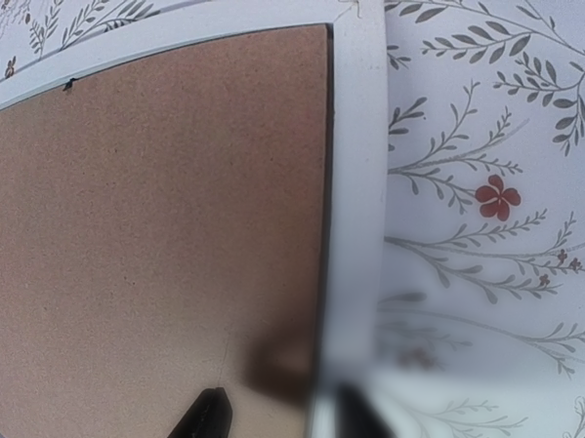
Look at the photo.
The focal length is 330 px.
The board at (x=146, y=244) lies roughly 74 mm from the fingertips.
